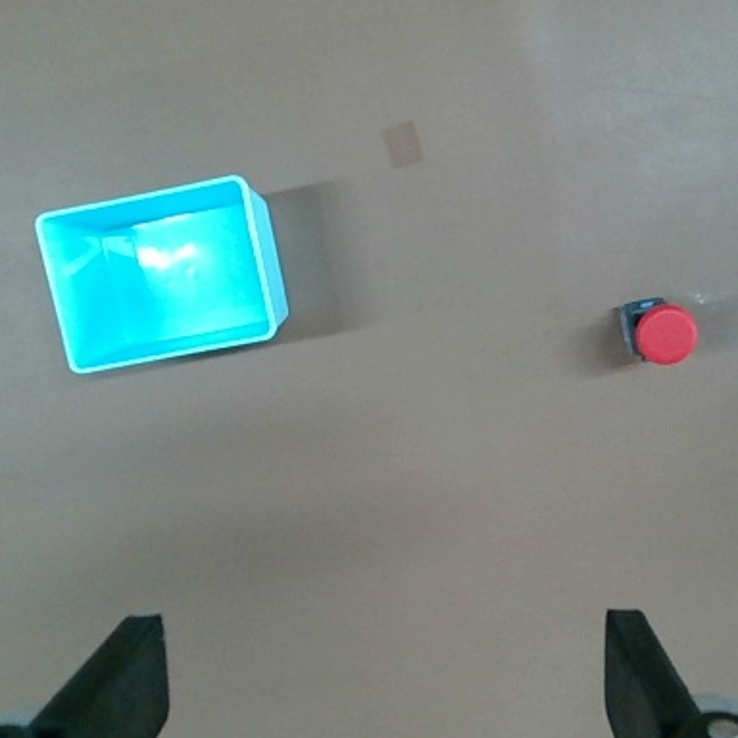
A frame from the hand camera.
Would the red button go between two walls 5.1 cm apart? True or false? True
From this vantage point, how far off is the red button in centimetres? 47.6
